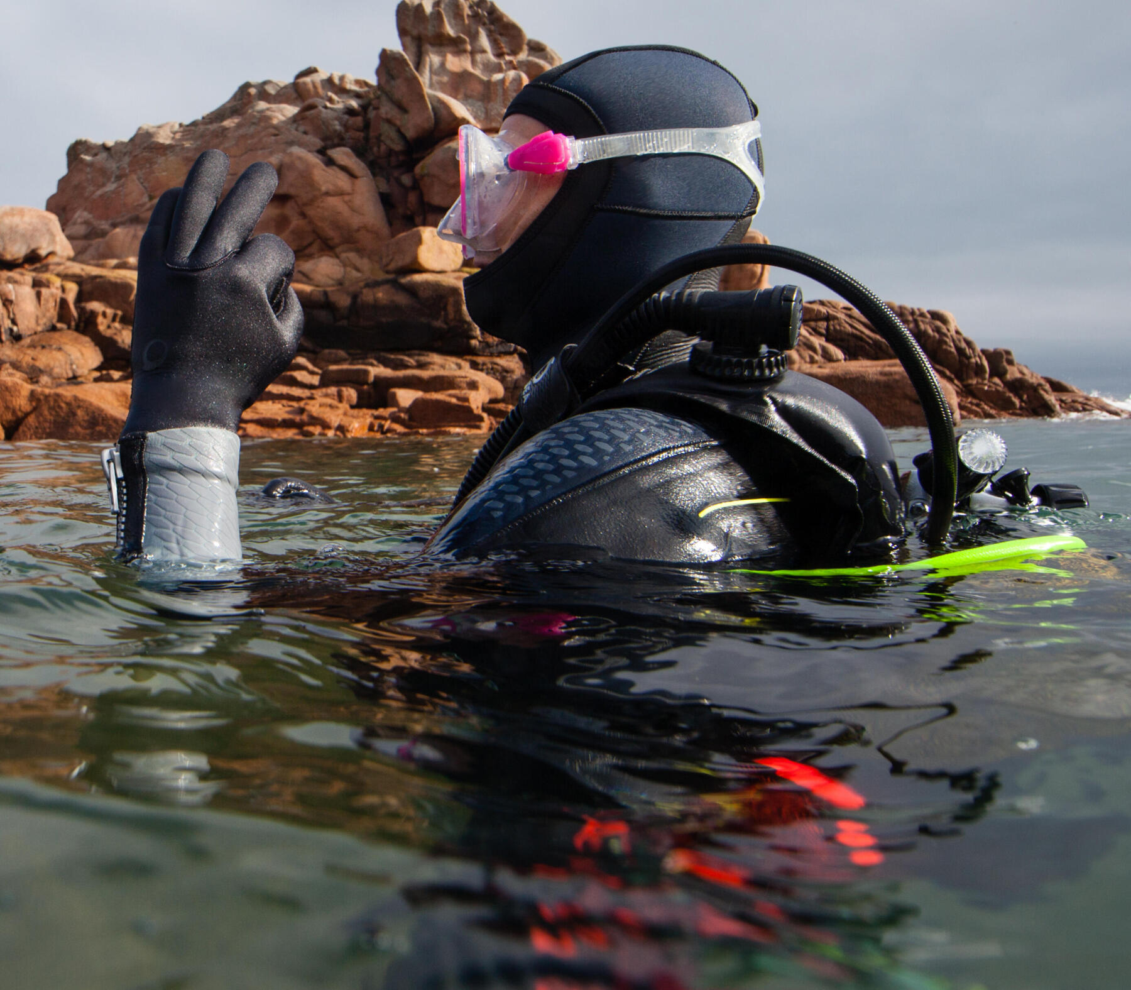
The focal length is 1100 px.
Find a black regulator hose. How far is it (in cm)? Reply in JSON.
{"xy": [651, 312], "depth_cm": 77.0}
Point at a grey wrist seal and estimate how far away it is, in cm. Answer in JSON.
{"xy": [175, 495], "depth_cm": 78.2}
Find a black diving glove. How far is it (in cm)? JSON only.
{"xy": [200, 364], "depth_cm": 80.2}
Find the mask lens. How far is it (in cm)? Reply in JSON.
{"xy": [480, 190], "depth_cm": 94.7}
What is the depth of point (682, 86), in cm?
91.2
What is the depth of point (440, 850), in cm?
43.0
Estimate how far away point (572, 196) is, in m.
0.895
